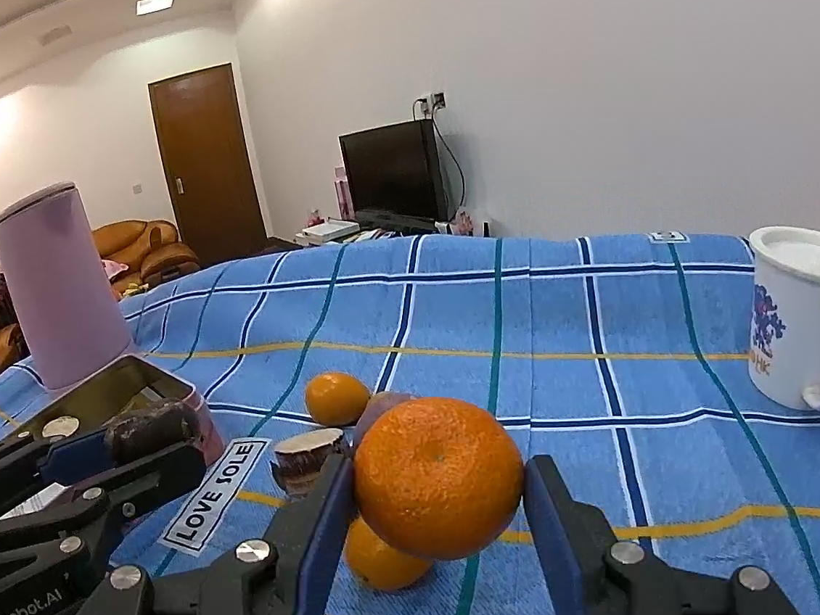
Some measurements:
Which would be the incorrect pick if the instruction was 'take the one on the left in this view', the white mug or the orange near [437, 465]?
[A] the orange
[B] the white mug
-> [B]
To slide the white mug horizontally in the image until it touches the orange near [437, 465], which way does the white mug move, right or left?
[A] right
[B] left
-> [B]
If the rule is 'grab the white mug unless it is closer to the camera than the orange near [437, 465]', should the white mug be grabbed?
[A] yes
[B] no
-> [A]
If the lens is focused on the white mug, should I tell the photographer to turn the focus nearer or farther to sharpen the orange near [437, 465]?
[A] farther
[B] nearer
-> [B]
